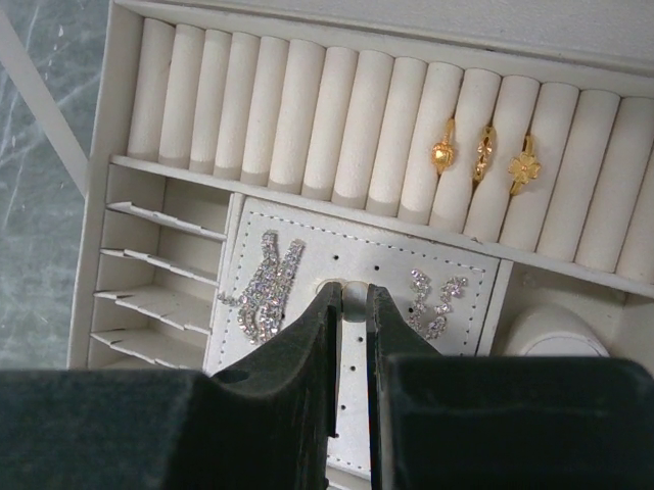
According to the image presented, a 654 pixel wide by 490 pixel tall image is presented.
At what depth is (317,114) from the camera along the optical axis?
0.579 ft

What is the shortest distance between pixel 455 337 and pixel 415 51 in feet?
0.342

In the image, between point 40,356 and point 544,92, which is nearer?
point 544,92

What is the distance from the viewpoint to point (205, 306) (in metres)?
0.219

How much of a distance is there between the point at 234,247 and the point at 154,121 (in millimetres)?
68

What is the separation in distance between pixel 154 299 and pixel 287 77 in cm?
11.8

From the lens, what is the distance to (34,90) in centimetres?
16.5

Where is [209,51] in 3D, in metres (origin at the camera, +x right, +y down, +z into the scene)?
(-0.048, -0.081, 0.189)

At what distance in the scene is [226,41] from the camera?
7.38 inches

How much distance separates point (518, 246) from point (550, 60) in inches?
2.47

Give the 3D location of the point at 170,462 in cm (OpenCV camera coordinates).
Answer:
(-1.2, 1.7, 3.5)

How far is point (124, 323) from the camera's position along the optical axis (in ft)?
0.720

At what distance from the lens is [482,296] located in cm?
15.3

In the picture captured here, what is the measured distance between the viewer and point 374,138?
169 millimetres

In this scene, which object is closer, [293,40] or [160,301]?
[293,40]

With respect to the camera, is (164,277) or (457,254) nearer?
(457,254)

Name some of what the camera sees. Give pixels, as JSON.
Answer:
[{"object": "small pale round earring", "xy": [353, 292]}]

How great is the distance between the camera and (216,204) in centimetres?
22.3
